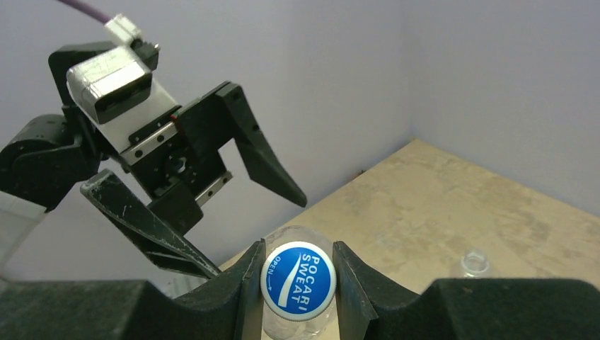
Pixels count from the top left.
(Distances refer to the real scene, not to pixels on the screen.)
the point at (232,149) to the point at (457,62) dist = 55.9 centimeters.
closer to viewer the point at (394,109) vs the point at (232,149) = The point at (232,149).
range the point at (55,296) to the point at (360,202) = 81.4 centimeters.
